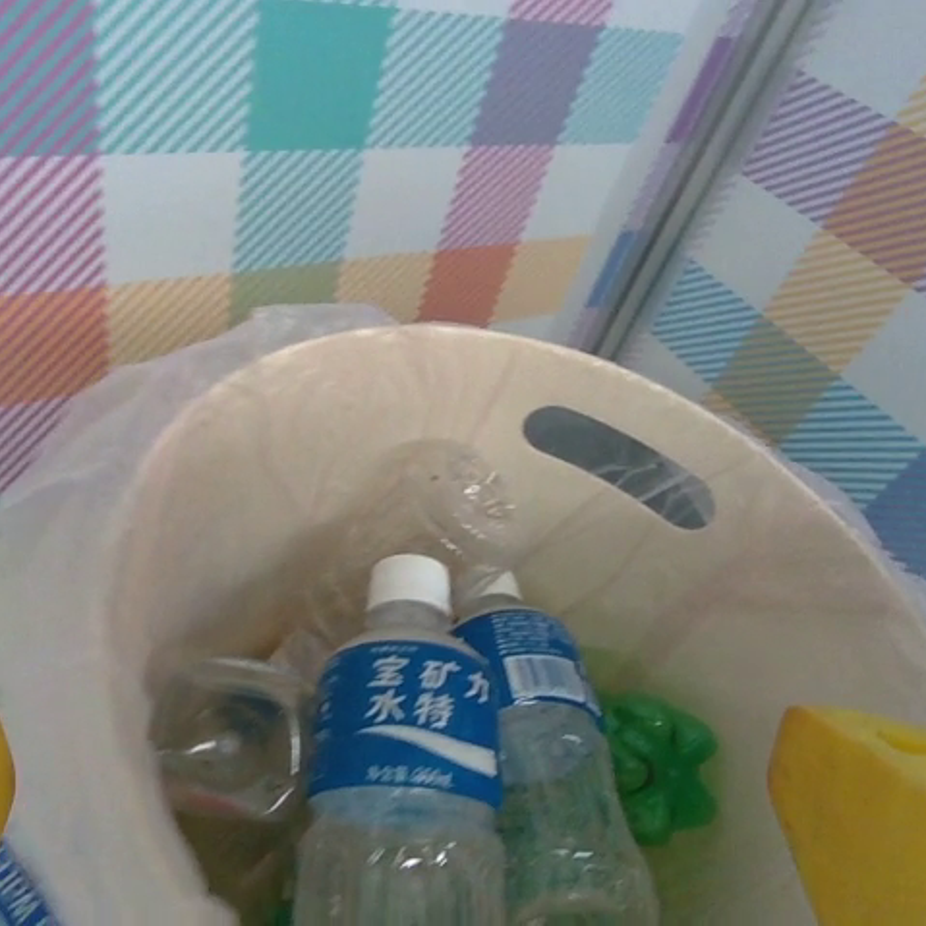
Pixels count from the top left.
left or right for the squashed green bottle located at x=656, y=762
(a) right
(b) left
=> a
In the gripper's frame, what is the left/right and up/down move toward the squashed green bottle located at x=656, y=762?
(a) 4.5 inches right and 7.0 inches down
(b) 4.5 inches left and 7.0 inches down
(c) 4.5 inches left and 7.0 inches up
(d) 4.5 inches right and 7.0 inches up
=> a
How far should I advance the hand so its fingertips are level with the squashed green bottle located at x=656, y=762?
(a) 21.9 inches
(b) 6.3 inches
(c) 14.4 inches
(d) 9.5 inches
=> b
